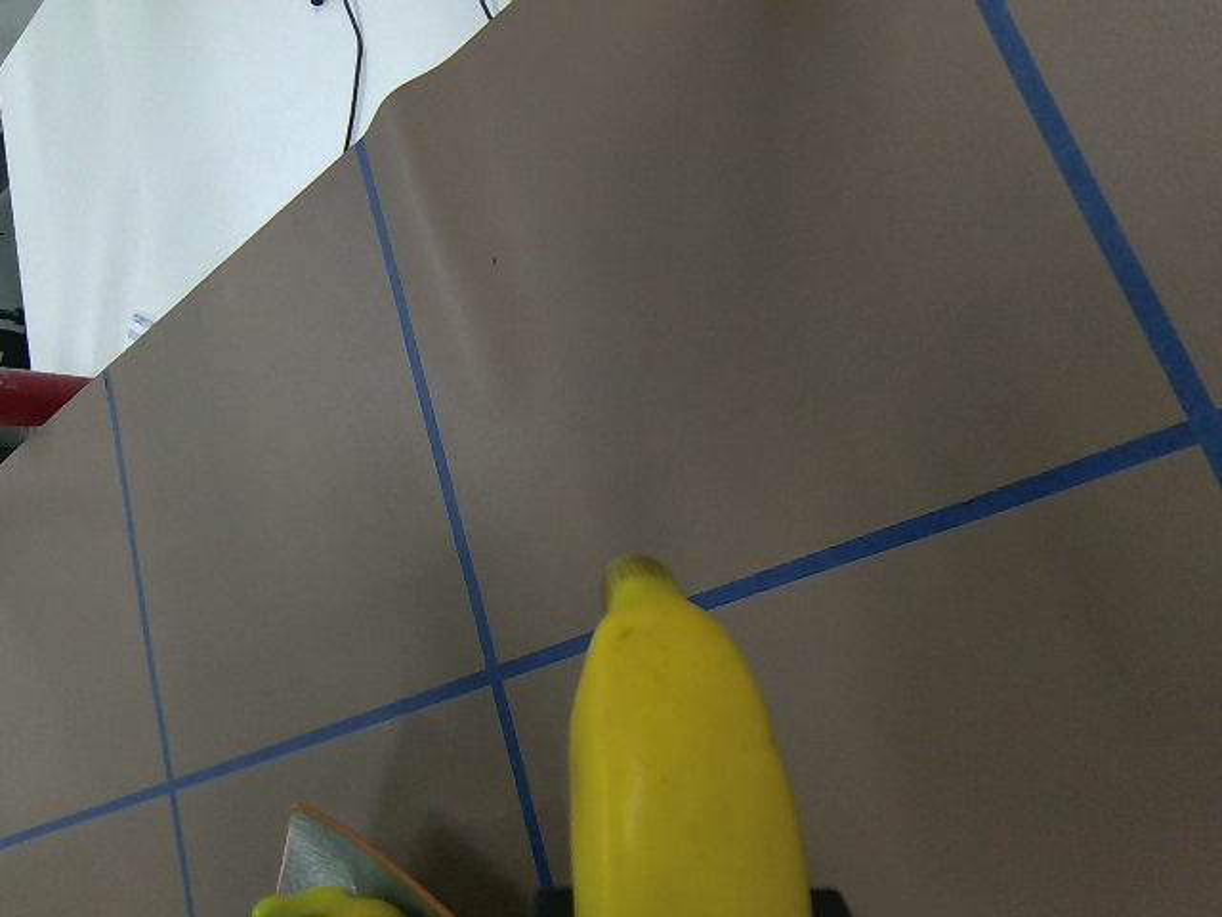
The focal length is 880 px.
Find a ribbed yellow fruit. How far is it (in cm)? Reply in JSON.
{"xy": [684, 820], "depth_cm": 13.5}
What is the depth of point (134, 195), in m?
1.061
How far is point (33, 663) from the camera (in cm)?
93.1
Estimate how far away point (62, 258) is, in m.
1.165
